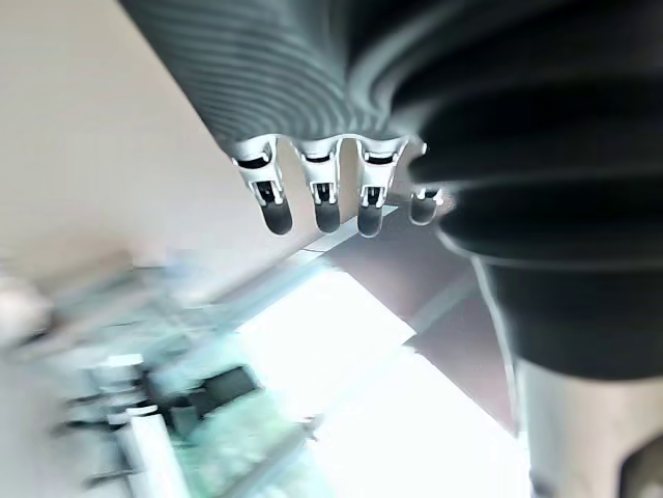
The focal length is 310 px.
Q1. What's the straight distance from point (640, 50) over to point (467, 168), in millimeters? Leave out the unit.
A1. 28

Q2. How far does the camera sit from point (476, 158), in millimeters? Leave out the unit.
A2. 61

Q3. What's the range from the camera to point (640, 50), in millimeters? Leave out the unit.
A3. 44

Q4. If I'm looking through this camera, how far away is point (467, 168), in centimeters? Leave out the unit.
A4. 6.3

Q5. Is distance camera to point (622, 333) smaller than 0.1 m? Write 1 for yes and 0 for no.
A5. 1

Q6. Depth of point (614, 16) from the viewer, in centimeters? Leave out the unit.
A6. 4.2

